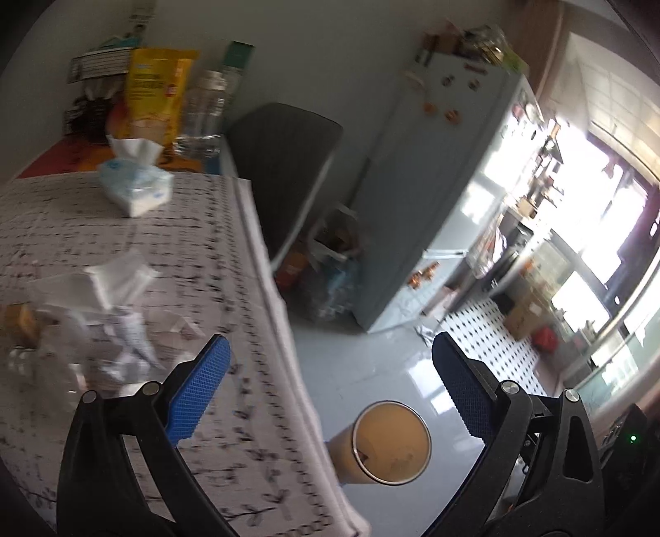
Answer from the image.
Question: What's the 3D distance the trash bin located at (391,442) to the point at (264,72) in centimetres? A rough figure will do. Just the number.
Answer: 135

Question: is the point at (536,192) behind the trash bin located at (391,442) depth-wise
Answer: Yes.

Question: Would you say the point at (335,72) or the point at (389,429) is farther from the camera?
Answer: point at (335,72)

